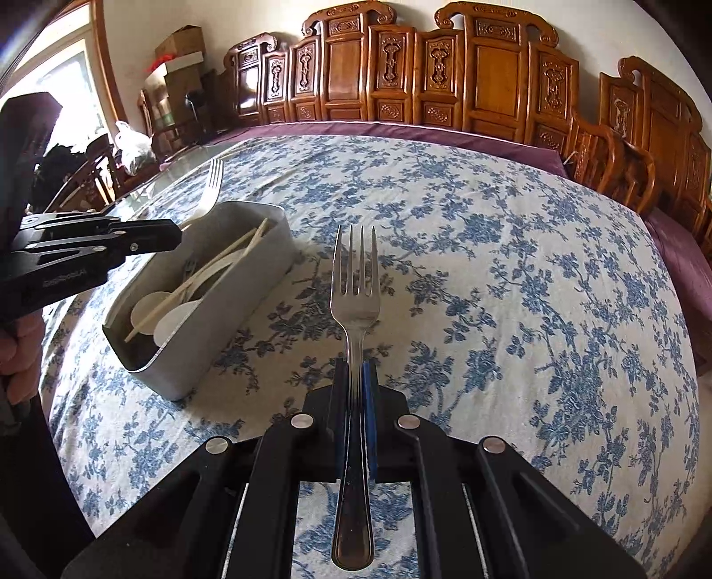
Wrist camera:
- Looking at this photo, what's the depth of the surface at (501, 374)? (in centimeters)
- Depth: 17.9cm.
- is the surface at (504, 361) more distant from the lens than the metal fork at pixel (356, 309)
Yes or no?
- Yes
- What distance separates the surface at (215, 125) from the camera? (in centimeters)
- About 143.2cm from the camera.
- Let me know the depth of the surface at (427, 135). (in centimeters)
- It's roughly 85.1cm from the lens.
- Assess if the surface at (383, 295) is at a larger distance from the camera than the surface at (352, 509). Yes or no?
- Yes
